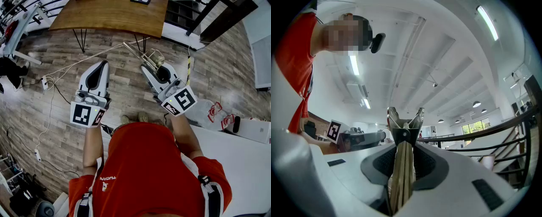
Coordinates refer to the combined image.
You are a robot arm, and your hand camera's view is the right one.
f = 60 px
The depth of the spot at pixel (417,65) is 2.389 m.
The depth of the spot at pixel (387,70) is 2.343 m.
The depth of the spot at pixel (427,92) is 4.010 m.
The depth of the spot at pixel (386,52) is 1.723 m.
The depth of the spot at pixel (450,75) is 2.776 m.
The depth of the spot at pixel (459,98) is 4.292 m.
